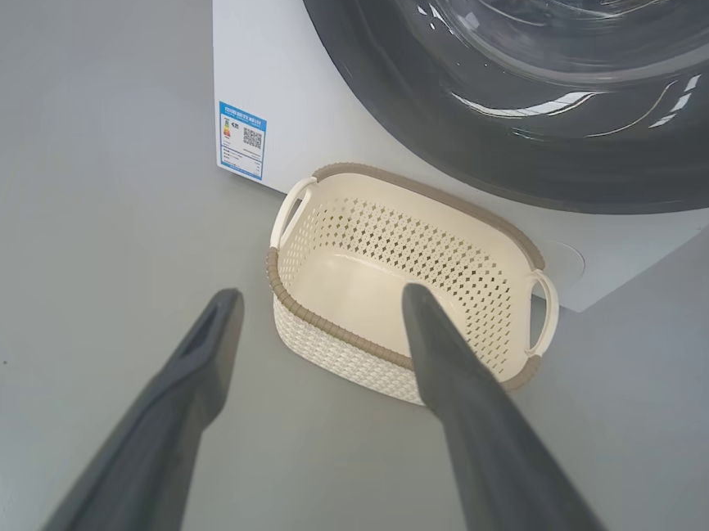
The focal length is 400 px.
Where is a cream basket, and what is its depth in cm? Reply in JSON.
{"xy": [379, 233], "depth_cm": 52.6}
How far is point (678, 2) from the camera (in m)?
0.292
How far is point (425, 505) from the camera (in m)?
0.379
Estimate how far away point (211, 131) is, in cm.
64.5
